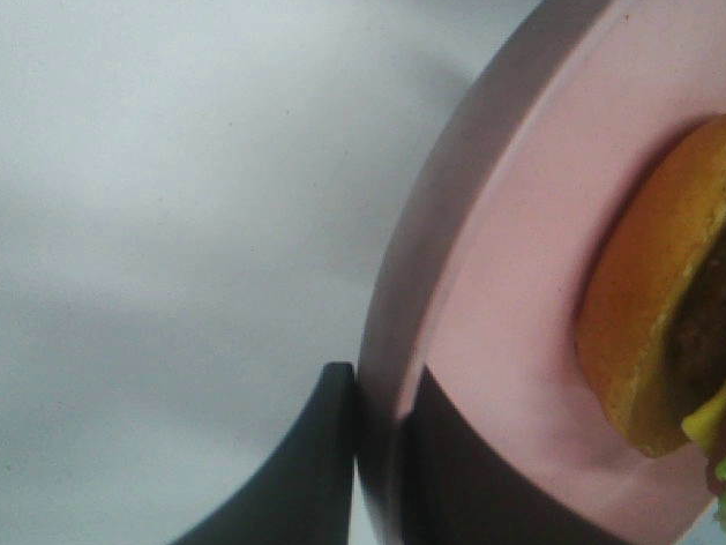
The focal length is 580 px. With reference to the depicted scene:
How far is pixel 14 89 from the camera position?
0.168m

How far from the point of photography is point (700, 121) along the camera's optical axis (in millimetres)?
142

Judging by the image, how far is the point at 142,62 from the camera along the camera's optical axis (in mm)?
185

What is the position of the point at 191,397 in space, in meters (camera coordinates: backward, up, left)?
(-0.235, -0.050, 0.069)

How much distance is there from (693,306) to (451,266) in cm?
8.4

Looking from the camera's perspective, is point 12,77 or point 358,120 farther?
point 358,120

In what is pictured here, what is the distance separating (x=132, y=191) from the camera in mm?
193

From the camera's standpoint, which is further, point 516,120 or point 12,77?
point 12,77

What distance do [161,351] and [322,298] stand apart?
0.072 m

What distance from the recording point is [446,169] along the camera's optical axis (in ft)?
0.296

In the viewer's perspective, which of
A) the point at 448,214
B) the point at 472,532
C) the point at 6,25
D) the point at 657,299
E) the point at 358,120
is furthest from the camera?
the point at 358,120

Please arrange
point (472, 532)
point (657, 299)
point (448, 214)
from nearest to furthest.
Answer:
point (472, 532), point (448, 214), point (657, 299)

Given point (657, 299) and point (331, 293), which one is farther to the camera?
point (331, 293)

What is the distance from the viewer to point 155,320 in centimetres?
21.3

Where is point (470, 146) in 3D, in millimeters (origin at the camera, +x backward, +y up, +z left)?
(-87, 19, -16)

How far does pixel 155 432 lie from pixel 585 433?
16.0 centimetres

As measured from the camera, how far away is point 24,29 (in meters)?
0.164

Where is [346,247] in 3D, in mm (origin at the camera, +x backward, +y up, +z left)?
(-256, 11, 7)

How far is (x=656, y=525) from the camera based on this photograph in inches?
6.95

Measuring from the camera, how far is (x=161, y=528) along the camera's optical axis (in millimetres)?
251

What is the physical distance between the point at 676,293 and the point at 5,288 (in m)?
0.191

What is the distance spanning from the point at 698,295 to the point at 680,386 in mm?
24

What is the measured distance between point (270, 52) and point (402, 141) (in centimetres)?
7.2
